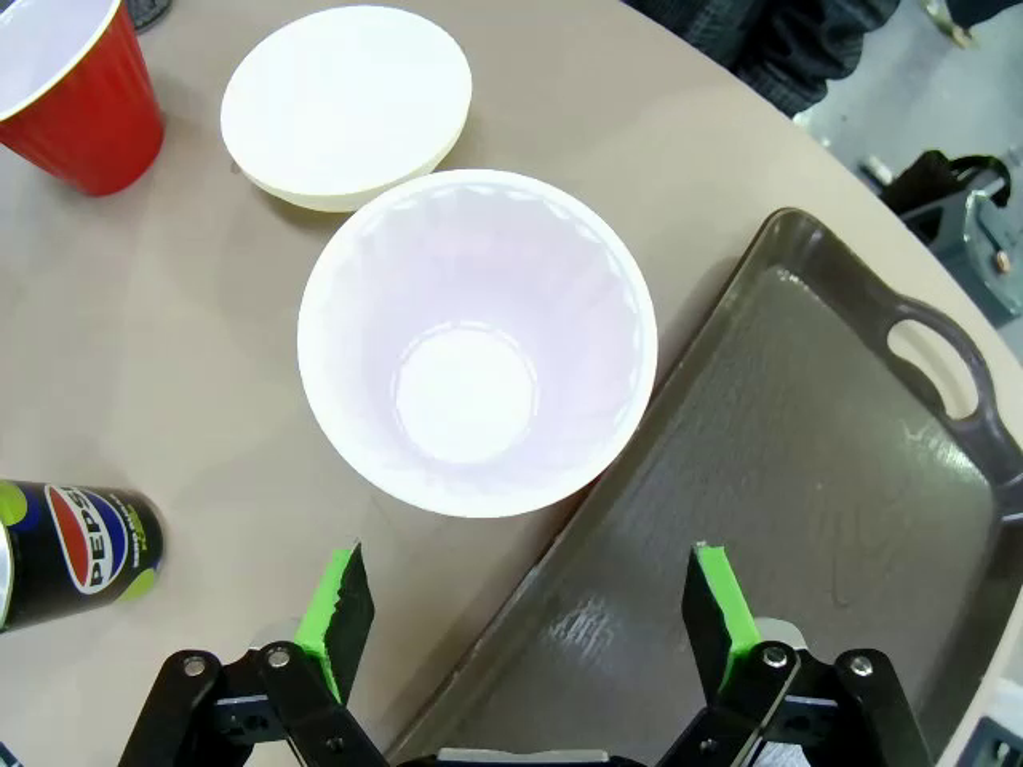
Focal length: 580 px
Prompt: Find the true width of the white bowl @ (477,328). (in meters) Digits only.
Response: 0.098

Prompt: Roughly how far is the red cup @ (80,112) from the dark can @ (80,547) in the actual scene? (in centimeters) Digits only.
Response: 17.6

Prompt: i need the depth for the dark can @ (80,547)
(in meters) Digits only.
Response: 0.156

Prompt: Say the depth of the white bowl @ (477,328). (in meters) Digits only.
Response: 0.245

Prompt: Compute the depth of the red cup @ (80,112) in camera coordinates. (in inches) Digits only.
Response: 6.8

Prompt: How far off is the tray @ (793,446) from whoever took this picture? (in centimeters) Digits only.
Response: 27.0

